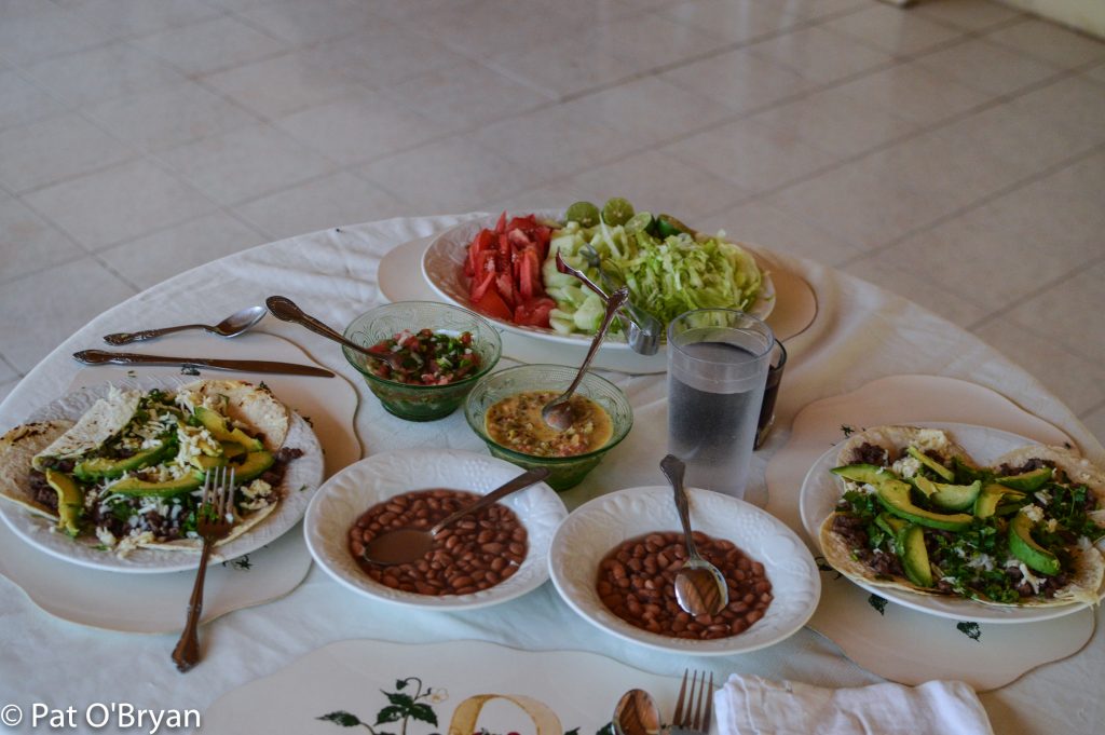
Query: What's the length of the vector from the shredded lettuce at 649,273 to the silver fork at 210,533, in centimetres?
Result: approx. 55.2 centimetres
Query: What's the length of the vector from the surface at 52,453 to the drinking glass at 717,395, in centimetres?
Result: approx. 54.6 centimetres
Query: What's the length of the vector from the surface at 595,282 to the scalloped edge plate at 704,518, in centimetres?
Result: approx. 37.9 centimetres
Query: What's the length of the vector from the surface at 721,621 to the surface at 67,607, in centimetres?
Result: approx. 50.3 centimetres
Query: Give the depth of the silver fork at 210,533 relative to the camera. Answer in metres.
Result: approx. 1.331 metres
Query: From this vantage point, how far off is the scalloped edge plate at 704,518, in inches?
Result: approx. 53.7 inches
